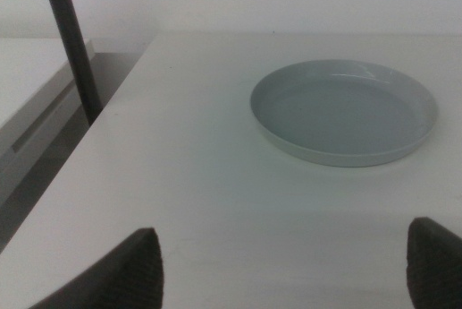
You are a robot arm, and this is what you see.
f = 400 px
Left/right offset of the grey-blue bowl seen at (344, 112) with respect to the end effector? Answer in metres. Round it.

right by 0.07

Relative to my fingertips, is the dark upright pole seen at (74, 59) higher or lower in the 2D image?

higher

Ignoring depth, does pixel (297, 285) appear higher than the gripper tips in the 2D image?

no

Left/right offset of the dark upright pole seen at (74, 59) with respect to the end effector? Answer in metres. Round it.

left by 0.20

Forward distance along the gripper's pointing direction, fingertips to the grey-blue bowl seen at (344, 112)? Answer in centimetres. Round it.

31

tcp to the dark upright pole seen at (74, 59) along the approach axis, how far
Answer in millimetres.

314

